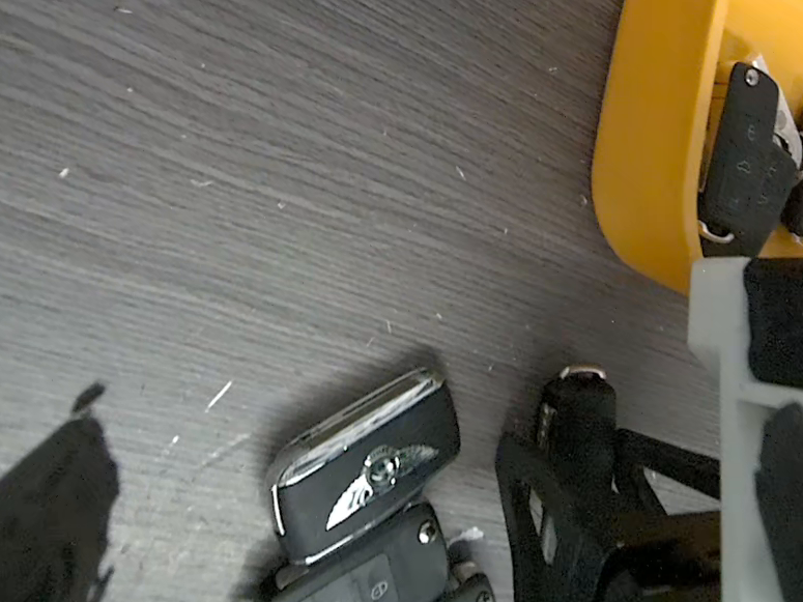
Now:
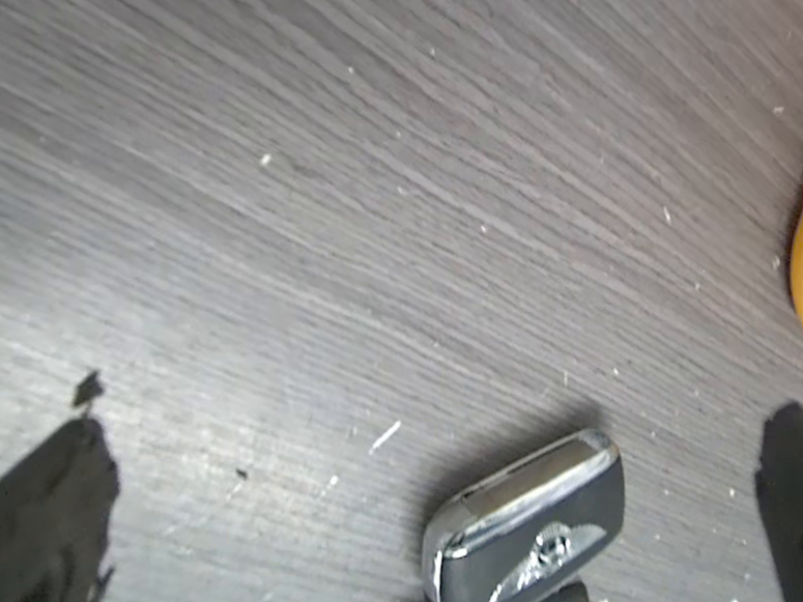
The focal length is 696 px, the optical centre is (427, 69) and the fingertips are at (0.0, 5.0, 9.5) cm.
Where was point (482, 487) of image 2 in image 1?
[318, 430]
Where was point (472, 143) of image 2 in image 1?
[256, 135]
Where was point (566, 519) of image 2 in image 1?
[392, 442]
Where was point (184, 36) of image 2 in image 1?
out of view
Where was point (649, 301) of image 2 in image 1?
[460, 249]
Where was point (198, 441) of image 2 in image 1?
[40, 417]
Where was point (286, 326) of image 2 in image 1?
[106, 309]
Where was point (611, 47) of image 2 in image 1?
[373, 38]
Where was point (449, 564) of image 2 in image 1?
[283, 492]
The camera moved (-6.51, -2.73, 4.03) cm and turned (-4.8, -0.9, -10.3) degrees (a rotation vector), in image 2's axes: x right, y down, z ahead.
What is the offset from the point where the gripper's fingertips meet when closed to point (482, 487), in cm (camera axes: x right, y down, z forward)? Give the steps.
In image 1: (318, 430)
Lens distortion: small
With the camera's turn undone = (318, 430) rotated by (4.8, 0.9, 10.3) degrees = (278, 335)
Disparity in x = 278 - 482 = -204 px
Pixels from centre = 278 - 427 = -149 px
Depth = (focal length * move right - pixels from centre * move ahead) / disparity = (696 * (-6.51) - (-149) * 4.03) / (-204) = (-4530.96 - (-600.47)) / (-204) = -3930.49 / (-204) = 19.3 cm
Right of the camera ≈ 1.5 cm
Down from the camera ≈ 10.9 cm
Offset = (right, down, depth) - fingertips = (1.5, 10.9, 19.3) - (0.0, 5.0, 9.5) = (1.5, 5.9, 9.8) cm
Would closing now pinch that exact spot? no
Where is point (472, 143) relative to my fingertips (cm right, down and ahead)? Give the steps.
In image 1: (256, 135)
Lens distortion: small
With the camera's turn undone = (256, 135) rotated by (4.8, 0.9, 10.3) degrees = (264, 46)
Disparity in x = 264 - 472 = -208 px
Pixels from centre = 264 - 427 = -163 px
Depth = (focal length * move right - pixels from centre * move ahead) / disparity = (696 * (-6.51) - (-163) * 4.03) / (-208) = (-4530.96 - (-656.89)) / (-208) = -3874.07 / (-208) = 18.6 cm
Right of the camera = (x - centre x) * depth / focal length = (472 - 427) * 18.6 / 696 = 1.2 cm
Down from the camera = (y - centre y) * depth / focal length = (143 - 69) * 18.6 / 696 = 2.0 cm
Offset = (right, down, depth) - fingertips = (1.2, 2.0, 18.6) - (0.0, 5.0, 9.5) = (1.2, -3.0, 9.1) cm
Would closing now pinch that exact spot? no
